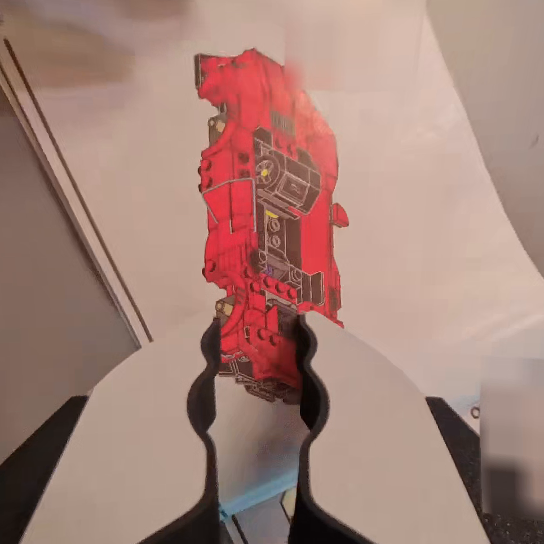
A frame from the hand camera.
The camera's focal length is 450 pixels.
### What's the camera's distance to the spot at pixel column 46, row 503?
Somewhere near 6.5cm.

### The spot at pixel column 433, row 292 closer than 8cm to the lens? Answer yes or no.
no

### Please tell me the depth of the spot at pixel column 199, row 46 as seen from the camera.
Close to 15.9cm.

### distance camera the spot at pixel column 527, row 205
Somewhere near 16.5cm.

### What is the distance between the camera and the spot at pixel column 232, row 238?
15.2cm from the camera.

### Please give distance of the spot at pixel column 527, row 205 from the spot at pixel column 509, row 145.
My estimate is 2.1cm.

